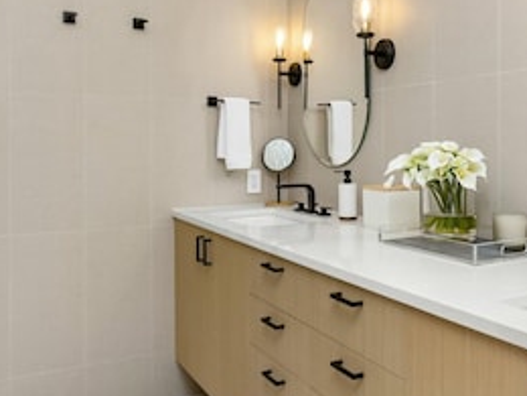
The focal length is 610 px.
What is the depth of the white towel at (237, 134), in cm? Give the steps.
Edges: (234, 97), (234, 170)
True span ≈ 35.9 cm
Span in pixels = 170 − 97 = 73 px
Depth = focal length × true span / span in pixels = 610 × 35.9 / 73 = 300.0 cm
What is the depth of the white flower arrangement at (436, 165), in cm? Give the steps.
Edges: (388, 162), (487, 166)
True span ≈ 29.7 cm
Span in pixels = √((487 − 388)² + (166 − 162)²) = 99 px
Depth = focal length × true span / span in pixels = 610 × 29.7 / 99 = 183.0 cm
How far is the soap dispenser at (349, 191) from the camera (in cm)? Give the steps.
Edges: (347, 169), (347, 221)
True span ≈ 21.3 cm
Span in pixels = 221 − 169 = 52 px
Depth = focal length × true span / span in pixels = 610 × 21.3 / 52 = 249.9 cm
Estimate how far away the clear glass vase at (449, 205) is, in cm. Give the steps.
Edges: (449, 180), (450, 237)
True span ≈ 17.4 cm
Span in pixels = √((450 − 449)² + (237 − 180)²) = 57 px
Depth = focal length × true span / span in pixels = 610 × 17.4 / 57 = 186.2 cm
